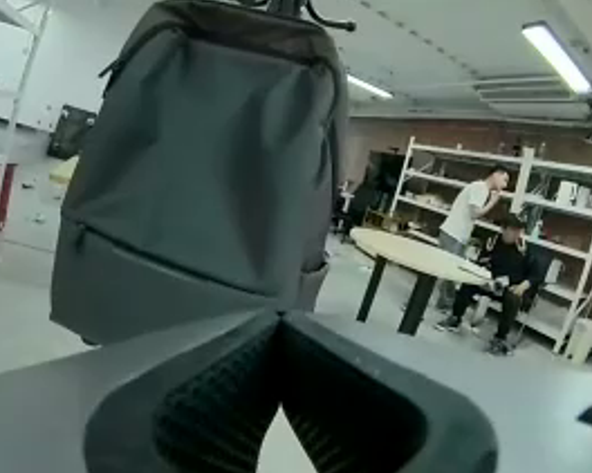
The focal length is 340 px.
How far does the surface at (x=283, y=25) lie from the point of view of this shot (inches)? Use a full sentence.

Looking through the camera, the surface at (x=283, y=25) is about 12.4 in away.

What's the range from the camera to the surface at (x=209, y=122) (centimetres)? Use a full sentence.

The depth of the surface at (x=209, y=122) is 32.4 cm.

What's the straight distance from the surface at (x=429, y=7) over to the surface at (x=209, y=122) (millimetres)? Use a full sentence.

As the crow flies, the surface at (x=429, y=7) to the surface at (x=209, y=122) is 3240 mm.

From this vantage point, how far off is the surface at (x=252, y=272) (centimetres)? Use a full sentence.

The camera sees the surface at (x=252, y=272) at a depth of 32.3 cm.

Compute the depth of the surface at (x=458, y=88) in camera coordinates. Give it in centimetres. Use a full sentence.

From the viewpoint of this photo, the surface at (x=458, y=88) is 404.3 cm away.

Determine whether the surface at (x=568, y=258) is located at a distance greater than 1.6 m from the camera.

Yes

